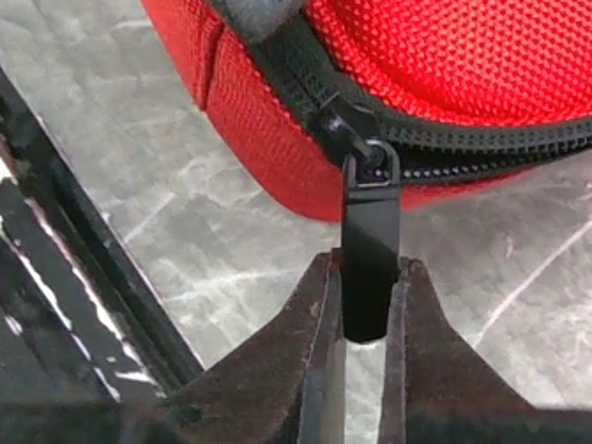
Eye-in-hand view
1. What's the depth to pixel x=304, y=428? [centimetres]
7.3cm
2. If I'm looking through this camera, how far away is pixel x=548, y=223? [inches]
8.7in
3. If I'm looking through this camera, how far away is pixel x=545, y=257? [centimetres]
22.0cm
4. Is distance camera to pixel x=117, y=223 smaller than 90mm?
no
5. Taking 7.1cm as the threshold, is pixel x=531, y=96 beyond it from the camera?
yes
